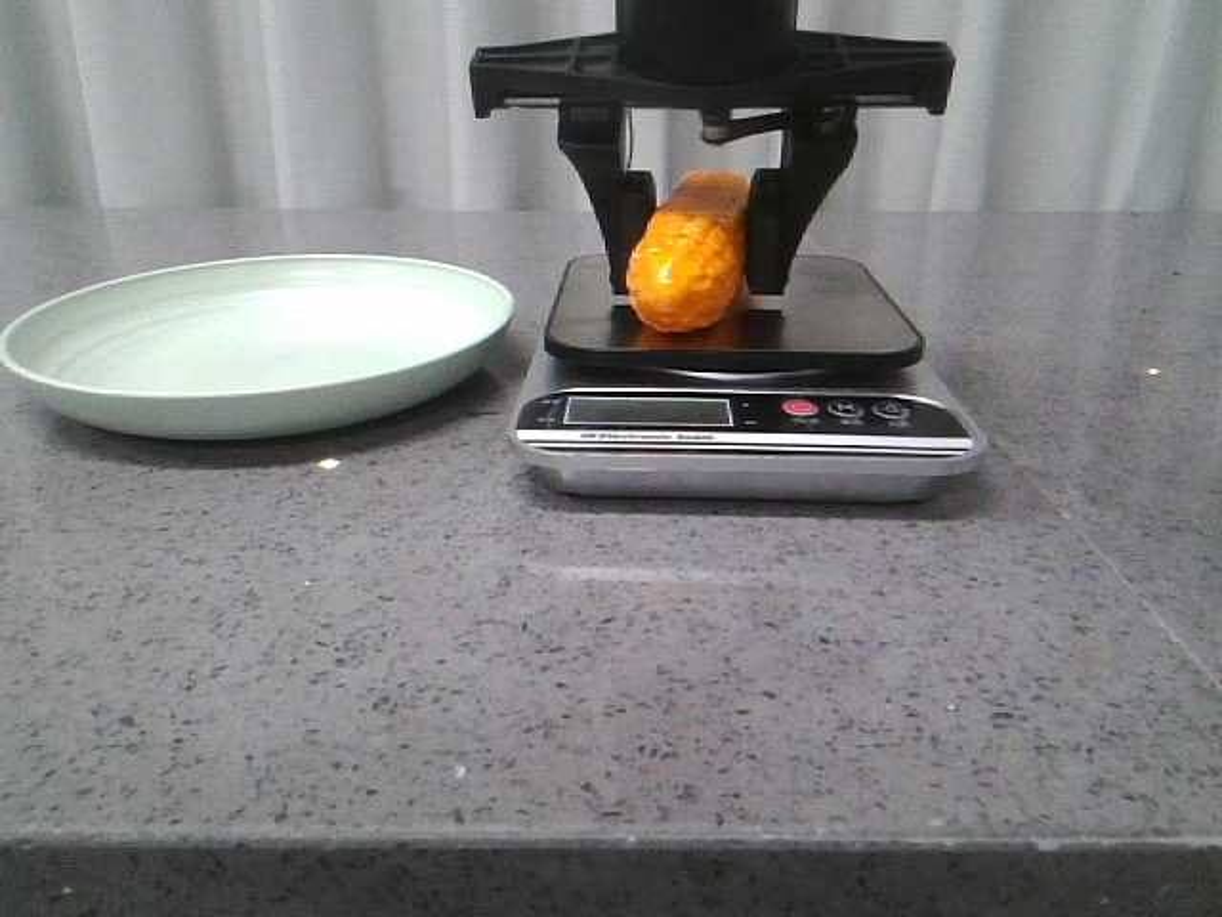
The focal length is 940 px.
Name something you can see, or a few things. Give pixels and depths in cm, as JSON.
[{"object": "pale green plate", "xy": [157, 354], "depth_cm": 42.5}]
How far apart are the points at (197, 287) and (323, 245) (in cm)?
33.1
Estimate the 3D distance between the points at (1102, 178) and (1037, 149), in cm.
7.0
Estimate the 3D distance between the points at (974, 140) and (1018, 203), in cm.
11.5
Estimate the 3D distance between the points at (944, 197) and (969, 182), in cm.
2.2
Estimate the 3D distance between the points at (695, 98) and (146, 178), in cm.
62.5
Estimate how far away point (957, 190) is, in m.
0.756
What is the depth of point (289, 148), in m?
0.747
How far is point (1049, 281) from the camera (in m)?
0.844
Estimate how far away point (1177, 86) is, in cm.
72.4
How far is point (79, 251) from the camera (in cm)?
85.4
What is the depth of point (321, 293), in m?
0.479
